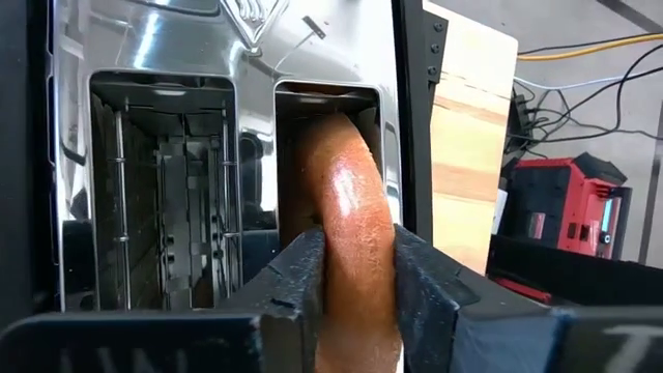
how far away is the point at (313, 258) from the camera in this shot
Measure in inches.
3.1 inches

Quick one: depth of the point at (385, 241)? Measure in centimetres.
9.2 centimetres

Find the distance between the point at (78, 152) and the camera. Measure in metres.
0.079 metres

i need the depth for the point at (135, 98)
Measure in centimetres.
9.6 centimetres

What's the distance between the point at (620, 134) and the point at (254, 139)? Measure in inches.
82.0 inches

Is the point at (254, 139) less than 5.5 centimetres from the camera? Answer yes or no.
No

